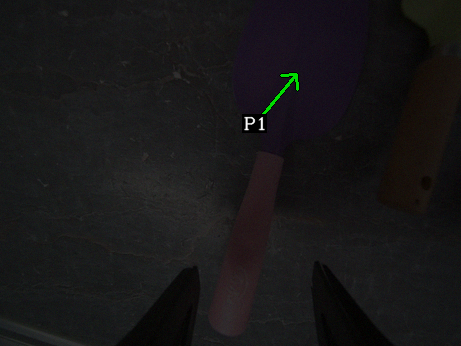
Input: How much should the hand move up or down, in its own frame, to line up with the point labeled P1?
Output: 3.2 inches up.
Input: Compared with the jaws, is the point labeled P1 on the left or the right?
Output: Right.
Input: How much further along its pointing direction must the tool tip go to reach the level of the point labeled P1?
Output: 2.7 inches.
